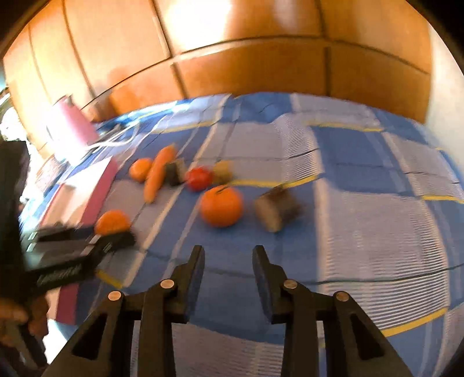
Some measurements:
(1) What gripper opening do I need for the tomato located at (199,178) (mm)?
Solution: Around 32 mm, I'd say.
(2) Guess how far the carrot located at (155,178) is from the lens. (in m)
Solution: 0.227 m.
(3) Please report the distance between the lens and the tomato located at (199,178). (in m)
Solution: That's 0.204 m.
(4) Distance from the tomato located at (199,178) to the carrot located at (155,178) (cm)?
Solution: 6.9 cm
